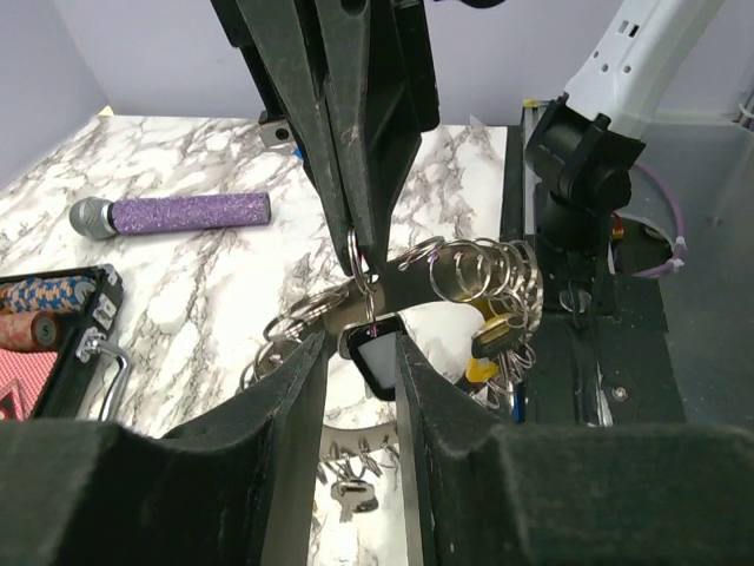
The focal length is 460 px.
- If a flash went off at the camera, which object would its light reach last, the microphone near column 98, row 218 or the silver key near column 351, row 494?
- The microphone.
- Sweeping upward from the bottom border of the picture, would the black key near column 372, row 342 be reached before the microphone near column 98, row 218?
- Yes.
- Which side of the black key near column 372, row 342, left or right from the camera's view, is nearer to the microphone near column 98, row 218 for a hand to reach in?
- Left.
- Sliding the camera sideways to get the microphone near column 98, row 218 out of the shot quickest, which way should it move, right or left?
- Right.
